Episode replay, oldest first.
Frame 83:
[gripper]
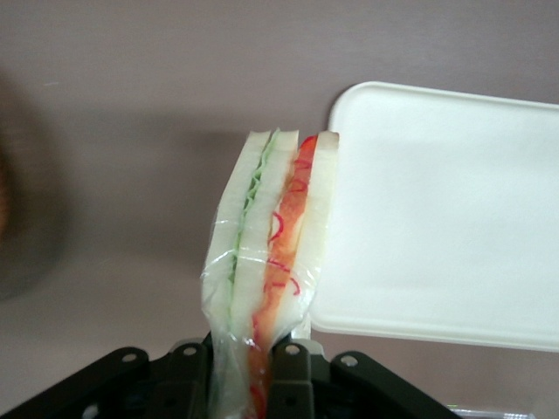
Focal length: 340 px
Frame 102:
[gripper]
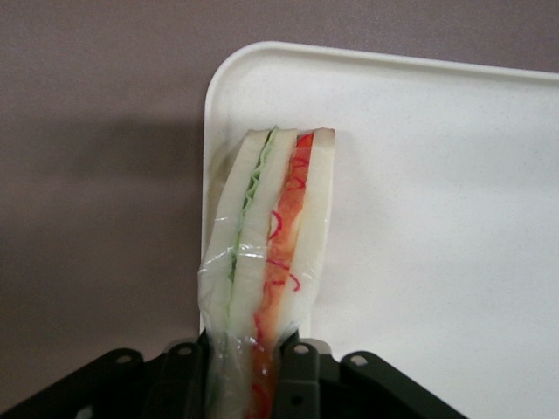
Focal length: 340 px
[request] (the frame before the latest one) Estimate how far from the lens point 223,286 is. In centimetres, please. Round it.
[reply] 13 centimeters
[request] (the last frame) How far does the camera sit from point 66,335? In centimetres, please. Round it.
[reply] 23 centimeters
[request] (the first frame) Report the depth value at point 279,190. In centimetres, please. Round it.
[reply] 15 centimeters
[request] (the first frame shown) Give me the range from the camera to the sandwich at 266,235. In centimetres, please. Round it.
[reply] 13 centimeters
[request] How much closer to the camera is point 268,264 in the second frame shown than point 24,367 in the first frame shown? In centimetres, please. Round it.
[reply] 28 centimeters
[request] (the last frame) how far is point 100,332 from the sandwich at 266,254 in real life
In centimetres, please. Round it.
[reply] 16 centimeters
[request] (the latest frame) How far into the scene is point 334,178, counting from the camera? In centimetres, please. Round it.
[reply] 20 centimeters
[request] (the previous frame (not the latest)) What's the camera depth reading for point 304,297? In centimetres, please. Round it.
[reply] 12 centimeters
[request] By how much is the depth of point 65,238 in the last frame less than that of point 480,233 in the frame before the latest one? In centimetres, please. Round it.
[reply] 14 centimeters
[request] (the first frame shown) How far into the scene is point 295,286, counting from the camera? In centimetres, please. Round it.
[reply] 12 centimeters
